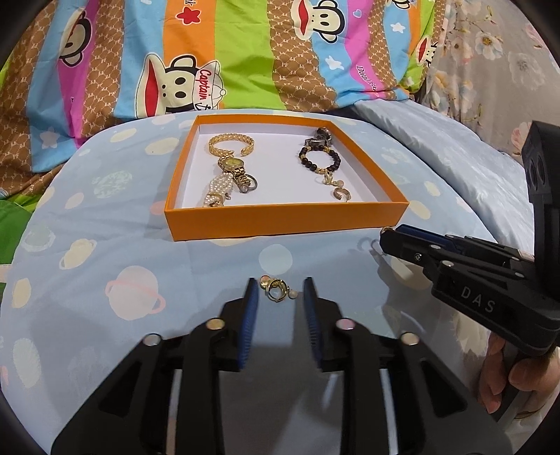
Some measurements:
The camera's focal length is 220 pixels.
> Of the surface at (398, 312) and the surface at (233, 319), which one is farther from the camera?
the surface at (398, 312)
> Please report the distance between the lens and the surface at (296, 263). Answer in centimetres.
about 15.5 cm
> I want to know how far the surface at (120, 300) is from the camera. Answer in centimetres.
about 11.2 cm
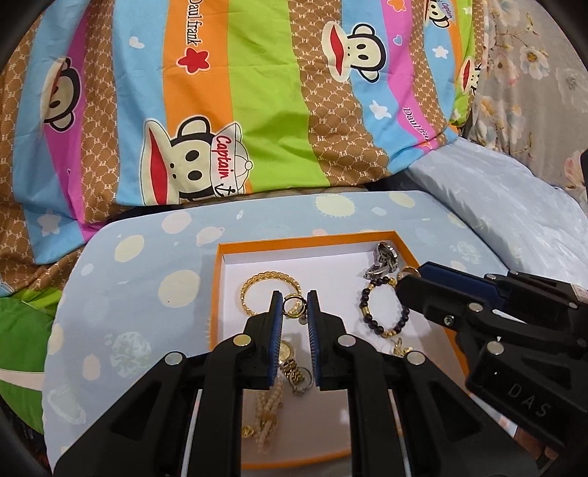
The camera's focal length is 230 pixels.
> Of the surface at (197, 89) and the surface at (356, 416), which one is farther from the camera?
the surface at (197, 89)
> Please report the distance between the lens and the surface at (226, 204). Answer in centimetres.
about 33.1 cm
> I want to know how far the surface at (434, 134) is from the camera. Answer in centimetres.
about 51.3 cm
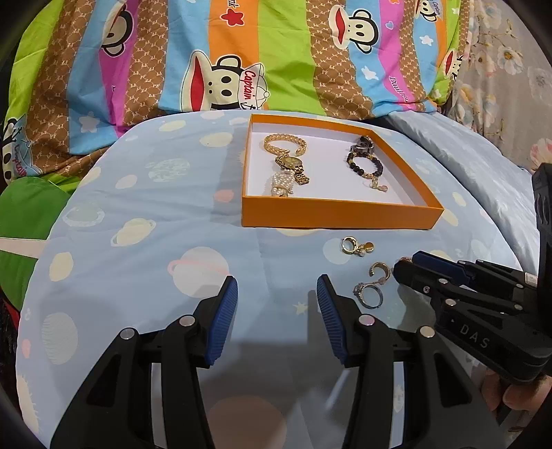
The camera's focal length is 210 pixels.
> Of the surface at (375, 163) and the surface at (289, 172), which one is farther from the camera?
the surface at (375, 163)
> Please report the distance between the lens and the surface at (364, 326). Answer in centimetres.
about 7.1 cm
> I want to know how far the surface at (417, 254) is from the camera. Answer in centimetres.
about 14.8 cm
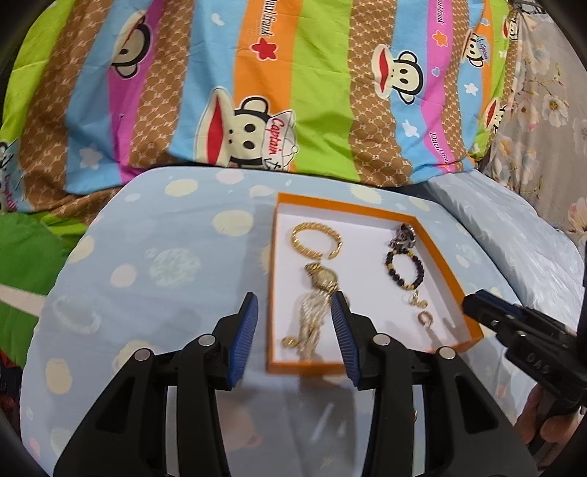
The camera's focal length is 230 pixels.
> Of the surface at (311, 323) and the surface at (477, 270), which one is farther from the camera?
the surface at (477, 270)
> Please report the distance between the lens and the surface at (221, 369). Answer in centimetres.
about 6.5 cm
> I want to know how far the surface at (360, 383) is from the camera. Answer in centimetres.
about 6.4 cm
